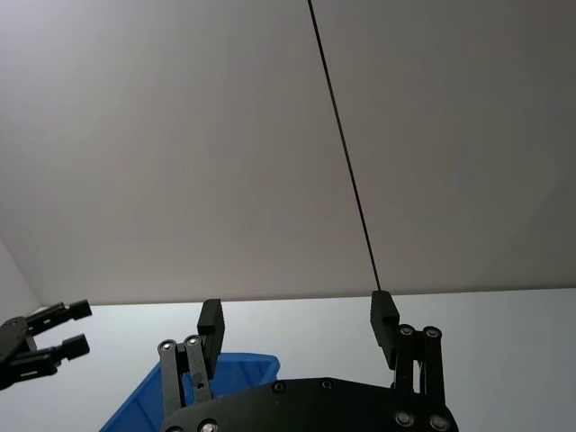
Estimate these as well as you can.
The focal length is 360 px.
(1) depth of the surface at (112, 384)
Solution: 58.0 cm.
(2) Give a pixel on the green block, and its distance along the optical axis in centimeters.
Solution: Green block not found.
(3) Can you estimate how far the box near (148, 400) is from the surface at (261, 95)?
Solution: 44.3 cm.
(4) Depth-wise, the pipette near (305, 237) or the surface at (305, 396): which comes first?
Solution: Not in this picture.
